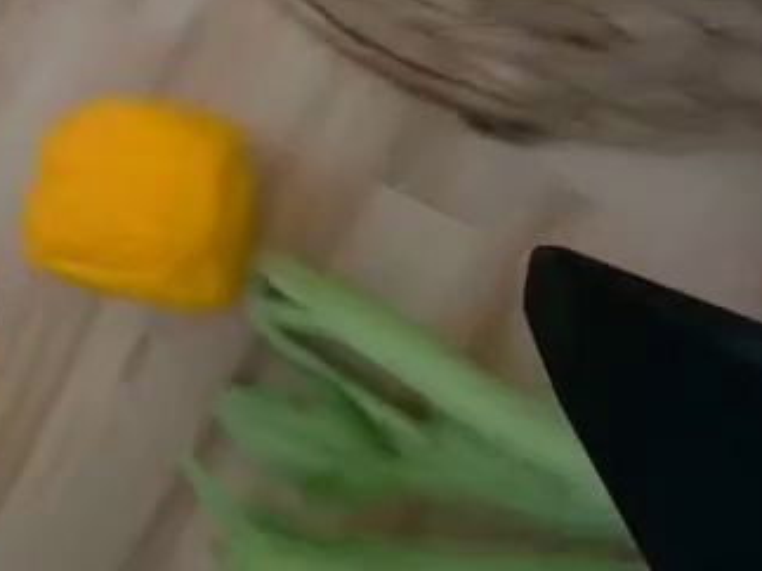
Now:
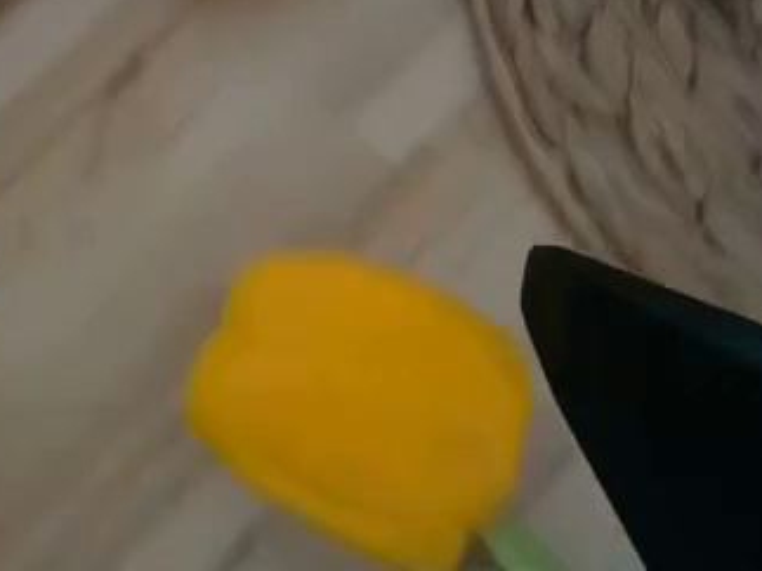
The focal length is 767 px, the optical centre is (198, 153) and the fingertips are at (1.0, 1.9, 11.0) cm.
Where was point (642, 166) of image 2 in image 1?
out of view
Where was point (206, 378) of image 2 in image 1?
[34, 209]
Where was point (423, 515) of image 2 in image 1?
[171, 254]
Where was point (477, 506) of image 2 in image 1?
[204, 236]
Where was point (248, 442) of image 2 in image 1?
[54, 242]
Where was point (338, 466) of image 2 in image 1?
[107, 237]
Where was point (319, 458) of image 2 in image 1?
[95, 236]
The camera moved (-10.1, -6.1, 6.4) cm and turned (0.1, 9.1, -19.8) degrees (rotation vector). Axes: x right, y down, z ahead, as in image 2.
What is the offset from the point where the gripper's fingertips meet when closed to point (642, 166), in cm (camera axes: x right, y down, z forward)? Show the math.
Same point in image 1: out of view, so can't triangulate
Estimated depth ≈ 23.0 cm
Right of the camera ≈ 13.5 cm
Down from the camera ≈ 0.4 cm
Offset = (right, down, depth) - fingertips = (13.5, 0.4, 23.0) - (1.0, 1.9, 11.0) = (12.5, -1.5, 12.0) cm
Is that point where the fingertips would close? no
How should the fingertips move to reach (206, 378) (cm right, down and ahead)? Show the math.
Same point in image 1: (34, 209)
Lens distortion: small
Without the rotation = (34, 209) rotated by (-0.1, -9.1, 19.8) degrees = (-107, 130)
Disparity in x = -107 - 206 = -313 px
Pixels from centre = -107 - 198 = -305 px
Depth = (focal length * move right - pixels from centre * move ahead) / disparity = (767 * (-10.1) - (-305) * 6.4) / (-313) = (-7746.7 - (-1952)) / (-313) = -5794.7 / (-313) = 18.5 cm
Right of the camera = (x - centre x) * depth / focal length = (206 - 198) * 18.5 / 767 = 0.2 cm
Down from the camera = (y - centre y) * depth / focal length = (378 - 153) * 18.5 / 767 = 5.4 cm
Offset = (right, down, depth) - fingertips = (0.2, 5.4, 18.5) - (1.0, 1.9, 11.0) = (-0.8, 3.5, 7.5) cm
Is that point where the fingertips would close? no
